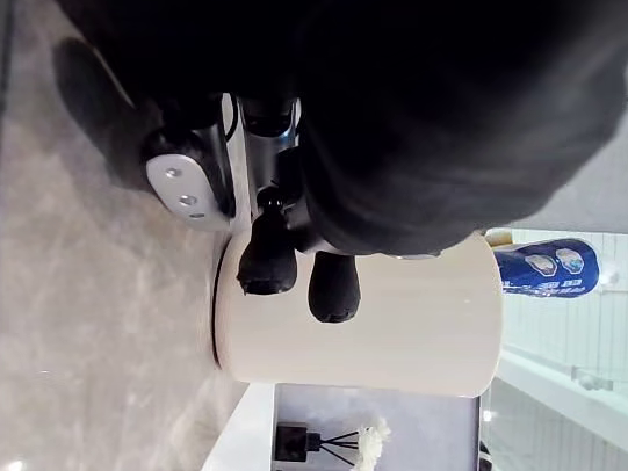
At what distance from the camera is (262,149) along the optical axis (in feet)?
0.34

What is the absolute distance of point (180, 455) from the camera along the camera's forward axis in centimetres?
10.4

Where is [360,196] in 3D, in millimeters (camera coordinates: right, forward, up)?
(8, 58, 6)

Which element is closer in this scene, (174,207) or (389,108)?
(389,108)

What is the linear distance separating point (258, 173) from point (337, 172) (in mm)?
59

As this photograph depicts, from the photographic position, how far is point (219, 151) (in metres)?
0.09

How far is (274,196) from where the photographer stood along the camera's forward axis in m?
0.11

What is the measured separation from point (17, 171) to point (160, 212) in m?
0.04

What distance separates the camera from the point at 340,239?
0.07 metres

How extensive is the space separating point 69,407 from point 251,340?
74mm

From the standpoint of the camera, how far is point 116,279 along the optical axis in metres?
0.08

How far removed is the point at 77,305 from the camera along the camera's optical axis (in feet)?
0.21

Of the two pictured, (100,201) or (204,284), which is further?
(204,284)

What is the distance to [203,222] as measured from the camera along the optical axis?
0.345 ft

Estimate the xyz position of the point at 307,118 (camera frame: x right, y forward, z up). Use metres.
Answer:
(-0.001, 0.062, 0.020)

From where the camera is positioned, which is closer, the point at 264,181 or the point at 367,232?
the point at 367,232

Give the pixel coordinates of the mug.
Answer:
(363,321)

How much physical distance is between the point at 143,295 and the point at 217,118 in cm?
4.7
